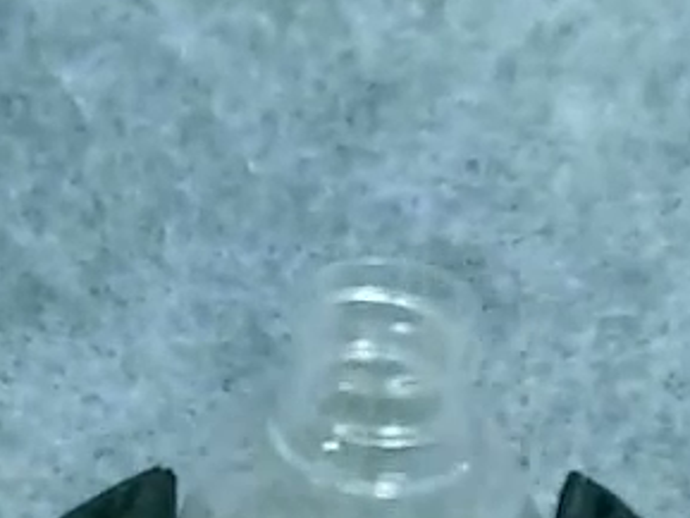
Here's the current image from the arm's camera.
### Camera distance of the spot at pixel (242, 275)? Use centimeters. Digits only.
12.9

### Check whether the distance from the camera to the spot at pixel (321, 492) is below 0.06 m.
No.

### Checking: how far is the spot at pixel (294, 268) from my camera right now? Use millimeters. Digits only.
129

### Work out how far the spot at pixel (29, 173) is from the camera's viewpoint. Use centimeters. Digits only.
12.3

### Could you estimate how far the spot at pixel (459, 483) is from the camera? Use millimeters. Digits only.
132

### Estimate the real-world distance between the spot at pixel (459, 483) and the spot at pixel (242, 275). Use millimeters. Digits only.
37

